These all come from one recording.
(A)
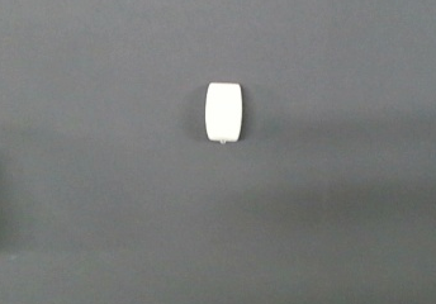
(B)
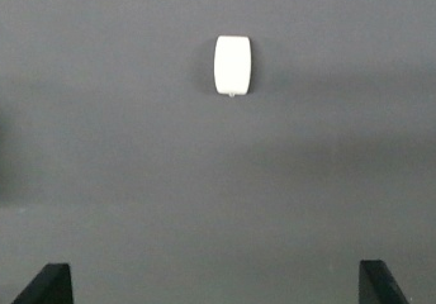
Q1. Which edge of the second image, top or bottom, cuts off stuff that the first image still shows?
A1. Top.

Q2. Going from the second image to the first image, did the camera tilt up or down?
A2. Up.

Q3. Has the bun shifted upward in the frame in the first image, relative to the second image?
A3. No.

